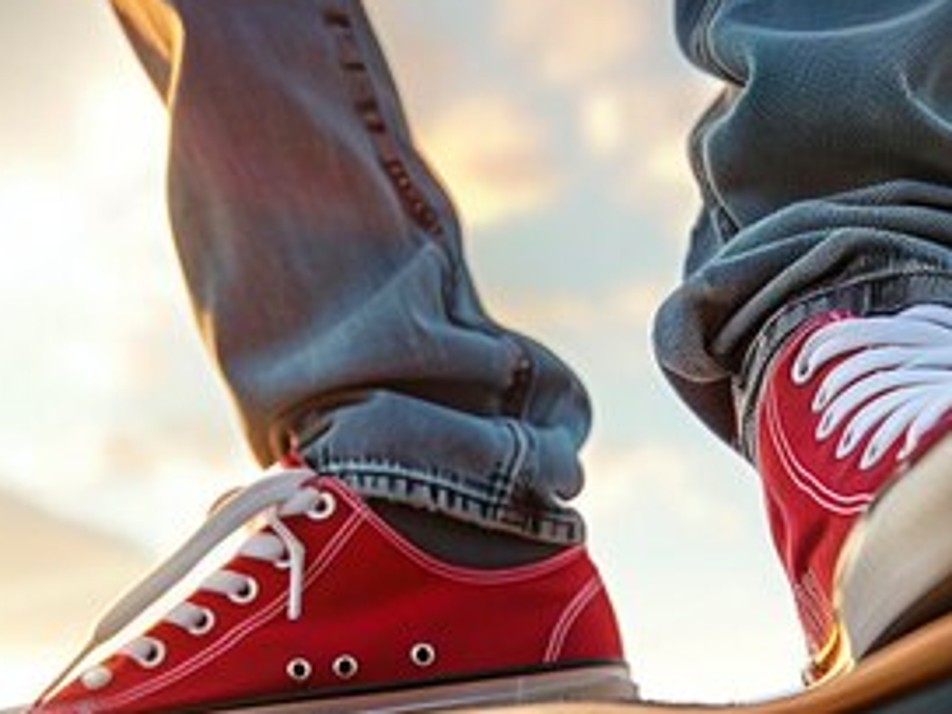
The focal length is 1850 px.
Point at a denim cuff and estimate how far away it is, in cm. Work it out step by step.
Location: (453, 495)
Edge pixels: (302, 456), (586, 530)
Span in pixels = √((586 - 302)² + (530 - 456)²) = 293 px
Physical span ≈ 11.6 cm
Depth = focal length × physical span / span in pixels = 1850 × 11.6 / 293 = 73.2 cm
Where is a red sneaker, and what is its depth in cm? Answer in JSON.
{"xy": [295, 638], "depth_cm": 71.8}
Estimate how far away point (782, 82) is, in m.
0.662
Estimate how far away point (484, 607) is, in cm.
72.3
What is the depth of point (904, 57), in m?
0.650
